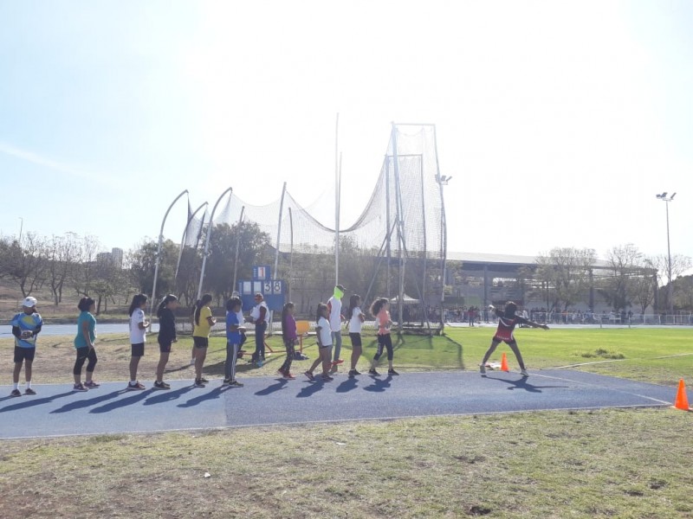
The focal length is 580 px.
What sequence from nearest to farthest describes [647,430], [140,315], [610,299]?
[647,430], [140,315], [610,299]

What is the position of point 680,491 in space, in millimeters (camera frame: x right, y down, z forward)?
(2716, 1892, 4723)

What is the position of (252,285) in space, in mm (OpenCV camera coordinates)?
(-3131, 880, 19344)

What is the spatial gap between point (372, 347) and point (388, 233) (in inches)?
310

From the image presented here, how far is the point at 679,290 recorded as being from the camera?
7406cm

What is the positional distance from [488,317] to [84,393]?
46527mm

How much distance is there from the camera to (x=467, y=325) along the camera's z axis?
138ft

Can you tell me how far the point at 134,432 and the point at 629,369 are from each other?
11.7 meters

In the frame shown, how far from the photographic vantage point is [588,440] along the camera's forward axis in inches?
256

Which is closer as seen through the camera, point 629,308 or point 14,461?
point 14,461

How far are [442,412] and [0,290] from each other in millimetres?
61880

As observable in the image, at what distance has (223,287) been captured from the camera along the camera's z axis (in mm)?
50906

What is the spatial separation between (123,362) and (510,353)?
1147 cm

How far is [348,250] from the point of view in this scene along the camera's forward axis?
46.5 m

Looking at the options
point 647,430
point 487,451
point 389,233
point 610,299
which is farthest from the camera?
point 610,299

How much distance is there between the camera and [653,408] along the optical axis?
8.77 m

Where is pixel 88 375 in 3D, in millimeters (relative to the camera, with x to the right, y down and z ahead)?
(-4650, 2102, 10477)

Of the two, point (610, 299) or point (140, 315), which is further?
point (610, 299)

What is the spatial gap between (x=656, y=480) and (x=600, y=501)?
874mm

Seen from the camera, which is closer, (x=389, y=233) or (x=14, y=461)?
(x=14, y=461)

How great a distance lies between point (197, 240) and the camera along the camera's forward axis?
97.4 ft

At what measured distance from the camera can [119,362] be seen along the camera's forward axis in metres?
15.0

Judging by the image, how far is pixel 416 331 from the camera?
2653 cm
